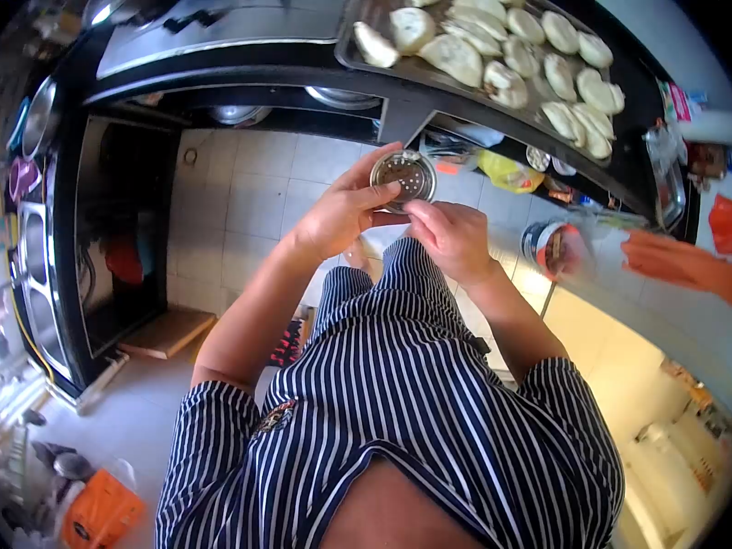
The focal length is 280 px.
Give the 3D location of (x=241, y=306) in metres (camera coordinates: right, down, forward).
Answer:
(-0.142, 0.036, 0.298)

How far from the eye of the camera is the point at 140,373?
880mm

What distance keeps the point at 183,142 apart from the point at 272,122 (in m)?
0.520

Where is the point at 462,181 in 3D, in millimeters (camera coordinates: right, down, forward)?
(450, -431, 1202)

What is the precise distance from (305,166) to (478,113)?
858mm

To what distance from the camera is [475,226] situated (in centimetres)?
31.1

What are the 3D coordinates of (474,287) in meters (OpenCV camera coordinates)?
(0.139, 0.015, 0.341)

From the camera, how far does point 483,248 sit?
333 millimetres

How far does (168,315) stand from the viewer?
1.315 metres

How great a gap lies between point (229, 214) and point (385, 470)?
1354 mm

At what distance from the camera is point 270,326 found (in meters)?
0.314

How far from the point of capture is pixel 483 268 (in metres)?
0.333

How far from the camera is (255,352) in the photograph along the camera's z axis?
310mm

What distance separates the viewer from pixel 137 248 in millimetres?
1053

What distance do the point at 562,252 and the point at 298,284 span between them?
1.301 m

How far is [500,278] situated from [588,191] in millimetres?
1028

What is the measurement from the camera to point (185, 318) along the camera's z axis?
4.437 ft
